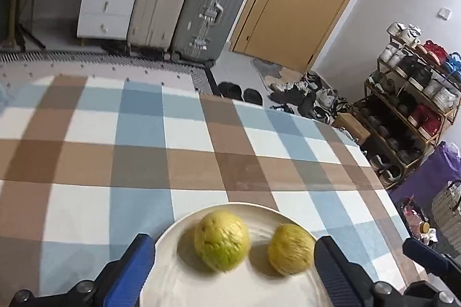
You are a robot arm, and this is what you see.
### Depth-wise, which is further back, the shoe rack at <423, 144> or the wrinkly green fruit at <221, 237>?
The shoe rack

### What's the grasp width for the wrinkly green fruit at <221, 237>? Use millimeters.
46 mm

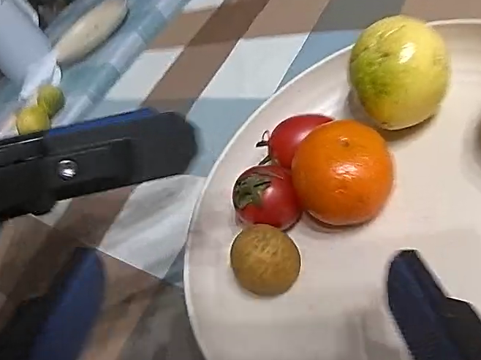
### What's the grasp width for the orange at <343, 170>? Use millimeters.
39 mm

